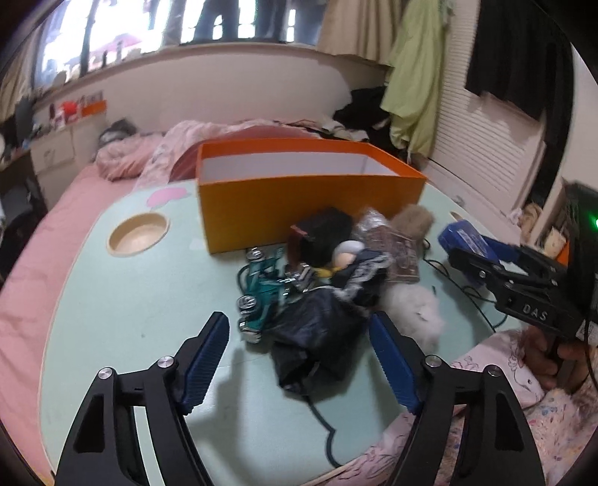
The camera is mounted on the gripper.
Prompt: For pixel <417, 217> and pixel <373, 64>, which is farther from the camera?
Response: pixel <373, 64>

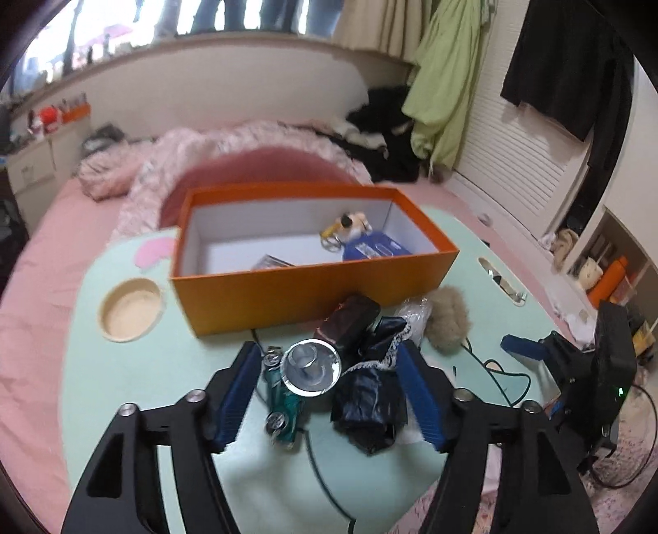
Prompt: For pixel <469, 171> and pixel <491, 301>, which is farther from the camera?
Response: pixel <469, 171>

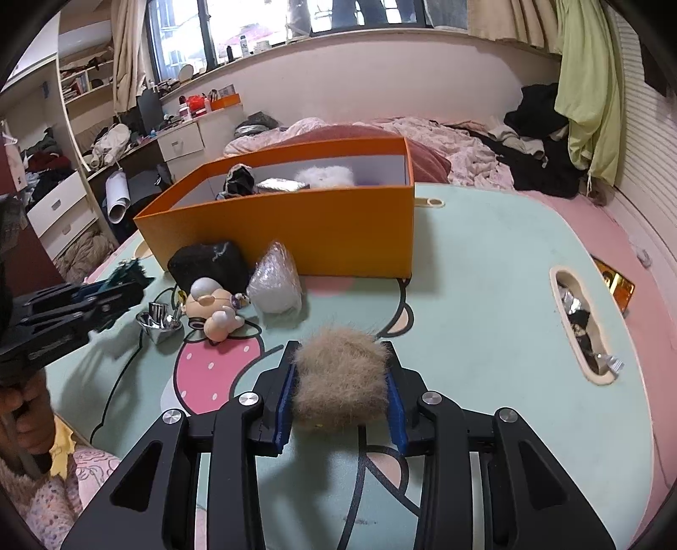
Prompt: For pixel <355, 507> and pixel <271, 362>, which is farther from the camera?
Response: pixel <271, 362>

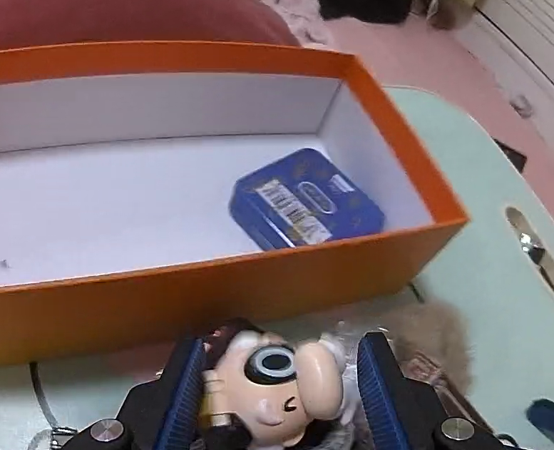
Prompt: For pixel <170, 297> and pixel <91, 282>, which is farther from the camera?
Response: pixel <170, 297>

